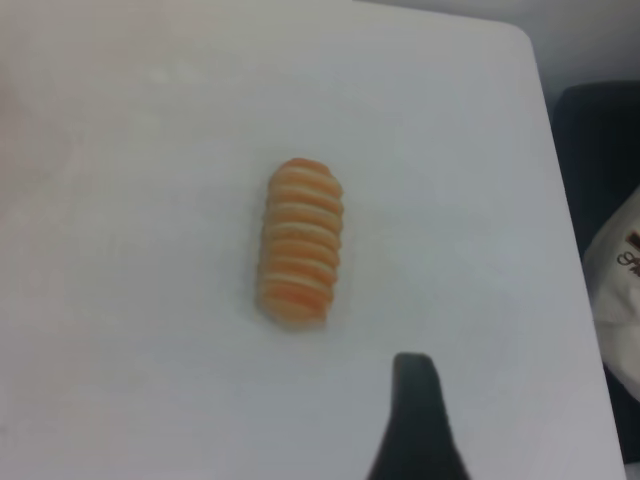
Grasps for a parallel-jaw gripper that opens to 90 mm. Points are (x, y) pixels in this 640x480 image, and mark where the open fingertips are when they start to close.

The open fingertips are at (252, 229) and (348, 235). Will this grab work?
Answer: Yes

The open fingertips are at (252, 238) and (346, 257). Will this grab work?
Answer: Yes

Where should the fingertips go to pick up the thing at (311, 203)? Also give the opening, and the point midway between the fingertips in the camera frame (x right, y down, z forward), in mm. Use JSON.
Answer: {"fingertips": [[247, 238], [351, 251]], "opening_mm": 84, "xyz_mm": [-12, 0, 488]}

